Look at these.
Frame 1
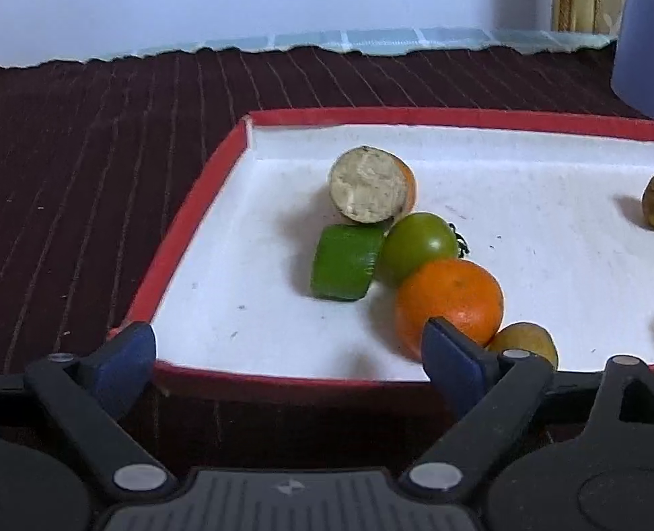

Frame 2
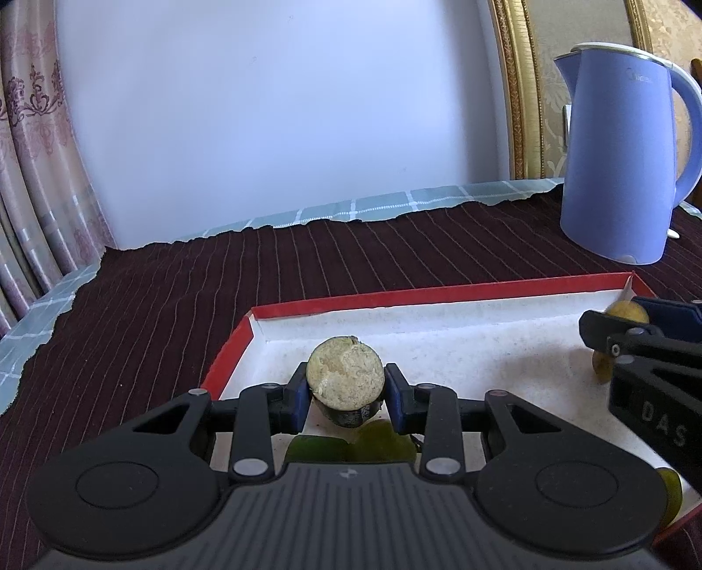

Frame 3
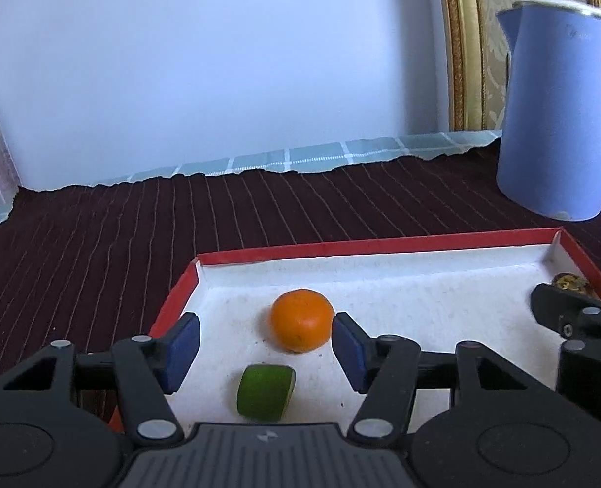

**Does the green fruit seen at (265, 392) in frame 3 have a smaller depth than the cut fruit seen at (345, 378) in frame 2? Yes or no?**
No

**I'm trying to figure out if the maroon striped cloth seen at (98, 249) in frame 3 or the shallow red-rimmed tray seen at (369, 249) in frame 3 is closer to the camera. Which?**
The shallow red-rimmed tray

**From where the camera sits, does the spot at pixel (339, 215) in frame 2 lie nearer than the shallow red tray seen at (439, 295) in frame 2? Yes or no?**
No

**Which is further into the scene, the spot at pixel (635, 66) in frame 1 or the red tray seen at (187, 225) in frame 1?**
The spot at pixel (635, 66) in frame 1

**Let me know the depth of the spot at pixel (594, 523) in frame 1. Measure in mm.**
Around 52 millimetres

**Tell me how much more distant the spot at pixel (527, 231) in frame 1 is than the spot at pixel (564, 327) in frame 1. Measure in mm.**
Around 51 millimetres

